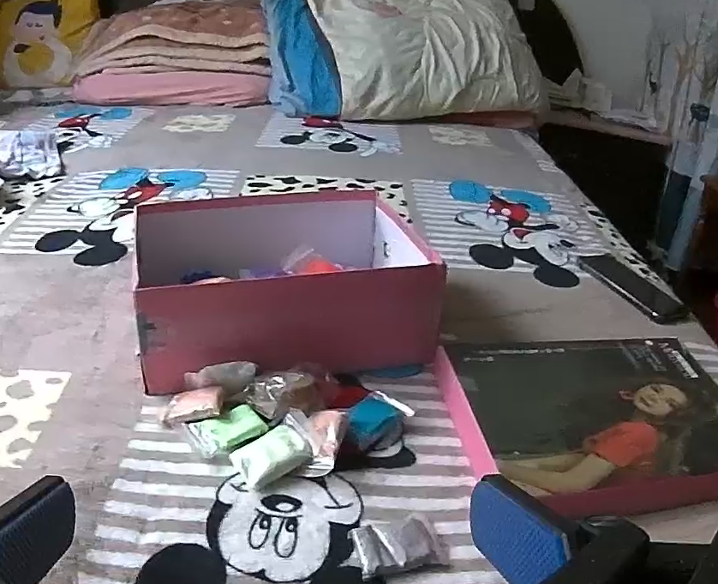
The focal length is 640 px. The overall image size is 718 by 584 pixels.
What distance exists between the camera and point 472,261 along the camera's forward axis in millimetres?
826

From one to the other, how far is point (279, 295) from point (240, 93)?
3.679 ft

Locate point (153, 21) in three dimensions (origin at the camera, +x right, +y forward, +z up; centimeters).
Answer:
(-53.4, 157.1, 74.5)

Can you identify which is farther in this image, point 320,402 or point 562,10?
point 562,10

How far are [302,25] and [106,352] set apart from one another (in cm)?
117.7

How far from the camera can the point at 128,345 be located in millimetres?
604

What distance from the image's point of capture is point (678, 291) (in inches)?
71.95

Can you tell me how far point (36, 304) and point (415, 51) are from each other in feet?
3.657

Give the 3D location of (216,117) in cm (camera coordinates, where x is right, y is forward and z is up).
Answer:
(-31.5, 139.3, 39.9)

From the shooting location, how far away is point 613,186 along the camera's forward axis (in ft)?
6.186

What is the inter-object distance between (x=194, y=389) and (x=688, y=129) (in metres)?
1.803

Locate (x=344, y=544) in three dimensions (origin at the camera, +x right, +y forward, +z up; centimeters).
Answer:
(-0.7, 41.5, -17.1)

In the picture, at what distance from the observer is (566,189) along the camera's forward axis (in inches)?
46.06

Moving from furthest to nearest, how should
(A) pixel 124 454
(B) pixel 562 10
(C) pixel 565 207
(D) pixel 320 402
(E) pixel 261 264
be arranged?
(B) pixel 562 10
(C) pixel 565 207
(E) pixel 261 264
(D) pixel 320 402
(A) pixel 124 454

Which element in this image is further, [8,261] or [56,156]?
[56,156]

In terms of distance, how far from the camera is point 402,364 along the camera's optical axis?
60.4 centimetres

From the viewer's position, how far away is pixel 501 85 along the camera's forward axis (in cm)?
149.4

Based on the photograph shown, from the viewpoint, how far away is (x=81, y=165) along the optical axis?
1079 mm

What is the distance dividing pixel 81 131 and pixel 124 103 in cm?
23.7

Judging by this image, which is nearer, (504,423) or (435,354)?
(504,423)

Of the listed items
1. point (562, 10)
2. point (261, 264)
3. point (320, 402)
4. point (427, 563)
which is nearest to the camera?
point (427, 563)

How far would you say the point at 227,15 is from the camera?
1600 mm

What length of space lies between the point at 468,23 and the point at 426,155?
0.534 meters
